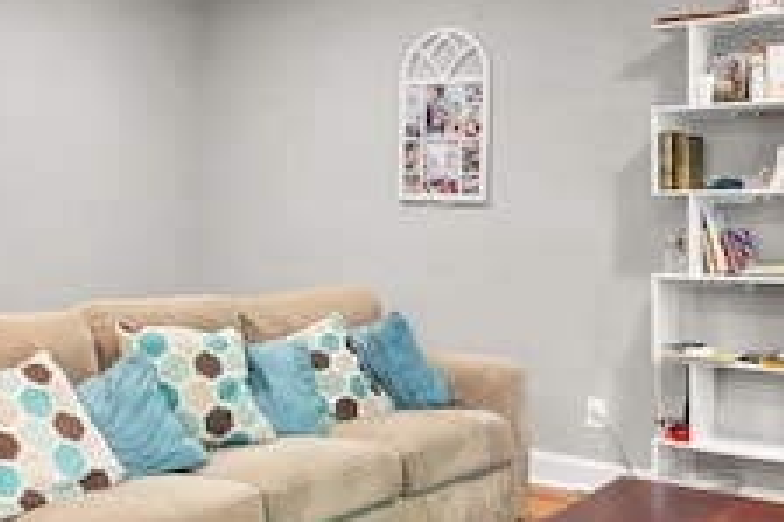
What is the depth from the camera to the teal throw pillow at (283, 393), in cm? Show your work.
Edges: (269, 340), (304, 437)
Real span across the line of sight ≈ 33.9 cm
Span in pixels = √((304 - 269)² + (437 - 340)²) = 103 px
Focal length ≈ 1050 px
Depth = focal length × real span / span in pixels = 1050 × 33.9 / 103 = 345.6 cm
